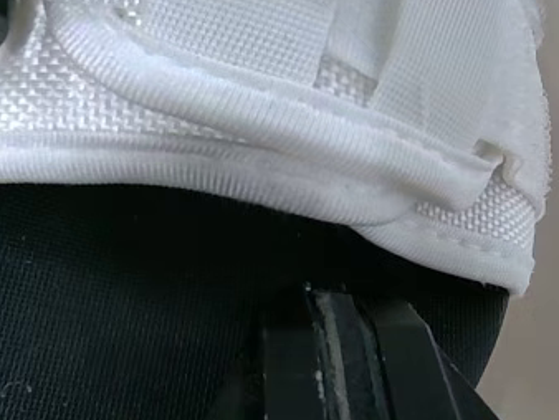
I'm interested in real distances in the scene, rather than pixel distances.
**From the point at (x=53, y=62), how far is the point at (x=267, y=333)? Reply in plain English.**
That's roughly 0.043 meters.

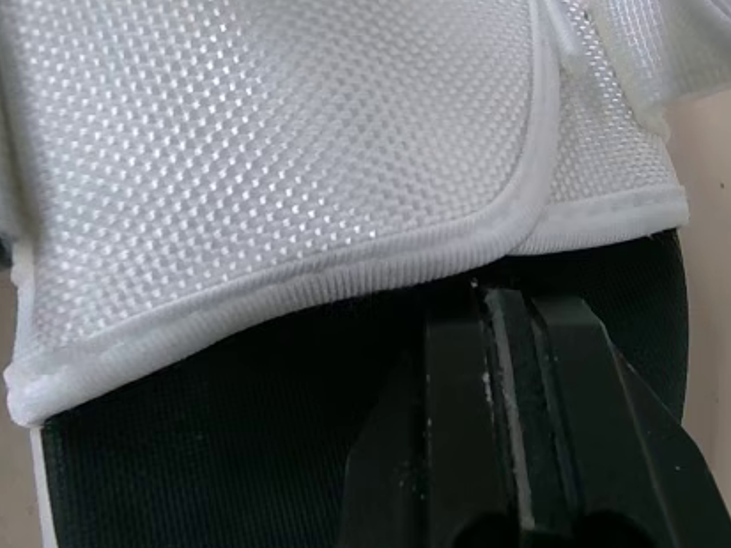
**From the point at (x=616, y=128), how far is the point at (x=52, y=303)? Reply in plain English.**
That's roughly 0.080 meters.

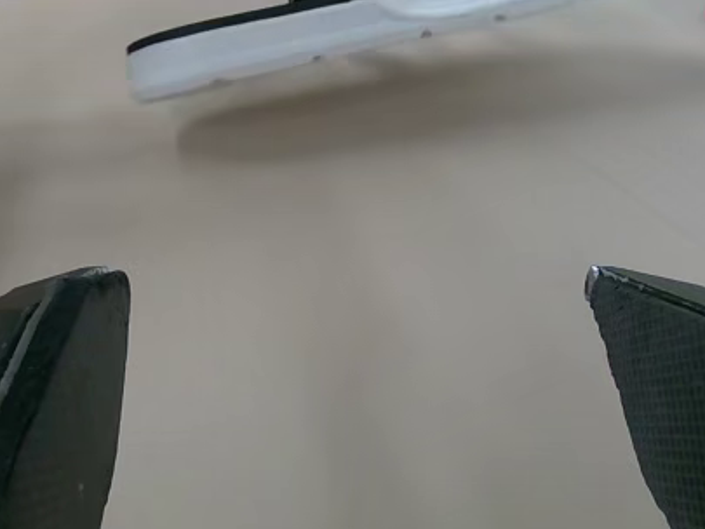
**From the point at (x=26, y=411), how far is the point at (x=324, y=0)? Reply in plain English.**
That's roughly 0.277 meters.

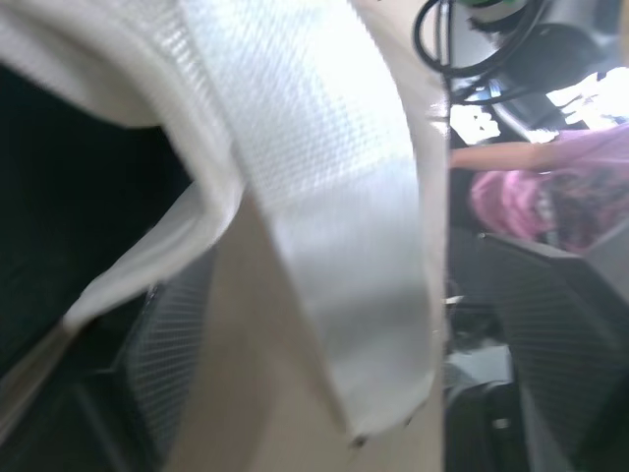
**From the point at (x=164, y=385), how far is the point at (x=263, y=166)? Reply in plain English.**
That's roughly 0.040 meters.

